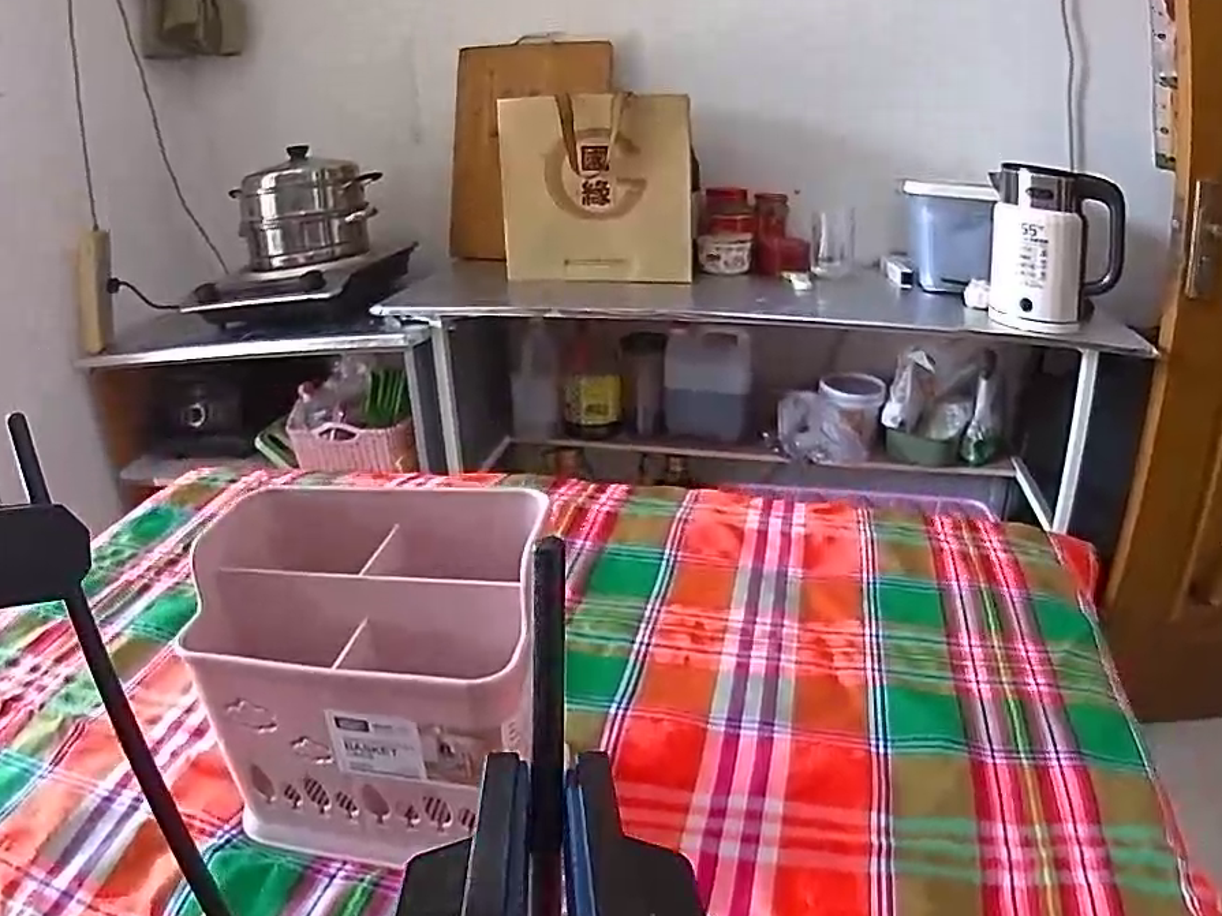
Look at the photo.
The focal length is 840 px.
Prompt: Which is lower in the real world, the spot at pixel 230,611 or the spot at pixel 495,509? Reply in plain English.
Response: Of the spot at pixel 230,611 and the spot at pixel 495,509, the spot at pixel 230,611 is lower.

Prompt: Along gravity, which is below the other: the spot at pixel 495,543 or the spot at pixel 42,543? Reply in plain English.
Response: Of the spot at pixel 495,543 and the spot at pixel 42,543, the spot at pixel 495,543 is lower.

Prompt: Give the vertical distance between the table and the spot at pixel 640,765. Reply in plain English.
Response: Measured up from the table, the spot at pixel 640,765 is at 0.0 inches.

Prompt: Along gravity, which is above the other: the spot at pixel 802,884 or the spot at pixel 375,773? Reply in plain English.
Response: The one that's higher is the spot at pixel 375,773.

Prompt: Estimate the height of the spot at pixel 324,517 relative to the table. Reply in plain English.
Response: The spot at pixel 324,517 is 4.8 inches above the table.

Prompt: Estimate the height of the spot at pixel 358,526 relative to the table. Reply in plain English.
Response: Measured up from the table, the spot at pixel 358,526 is at 4.6 inches.

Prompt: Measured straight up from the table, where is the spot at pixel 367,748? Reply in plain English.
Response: The spot at pixel 367,748 is 2.7 inches above the table.

